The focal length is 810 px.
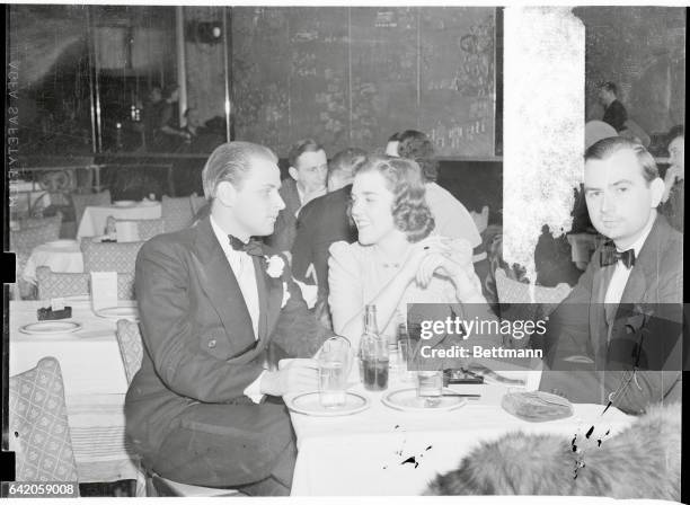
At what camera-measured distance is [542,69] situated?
9.97 feet

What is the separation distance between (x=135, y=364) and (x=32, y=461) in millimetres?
491

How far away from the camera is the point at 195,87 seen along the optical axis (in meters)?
3.08

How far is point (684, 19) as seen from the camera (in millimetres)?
3012

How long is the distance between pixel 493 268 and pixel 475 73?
737 mm

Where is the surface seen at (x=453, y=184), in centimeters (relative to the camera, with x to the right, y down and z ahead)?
(41, -26, 302)

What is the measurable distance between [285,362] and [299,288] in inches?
12.1

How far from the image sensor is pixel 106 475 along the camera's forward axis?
2.99 m

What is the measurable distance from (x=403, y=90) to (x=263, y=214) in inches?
27.3

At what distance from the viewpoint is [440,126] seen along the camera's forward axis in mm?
3006

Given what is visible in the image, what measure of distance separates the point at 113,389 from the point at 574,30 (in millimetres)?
2209

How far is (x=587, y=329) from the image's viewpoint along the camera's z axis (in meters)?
3.07

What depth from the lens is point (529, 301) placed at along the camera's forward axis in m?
3.10

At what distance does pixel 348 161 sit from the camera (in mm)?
3057

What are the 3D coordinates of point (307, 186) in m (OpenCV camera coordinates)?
(-0.14, -0.25, 3.09)

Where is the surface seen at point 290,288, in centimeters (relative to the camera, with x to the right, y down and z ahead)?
(-21, 13, 303)

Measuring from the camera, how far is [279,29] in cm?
297

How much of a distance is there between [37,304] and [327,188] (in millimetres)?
1262

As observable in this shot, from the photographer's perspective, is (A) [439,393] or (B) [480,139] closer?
(A) [439,393]

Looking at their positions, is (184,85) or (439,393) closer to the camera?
(439,393)
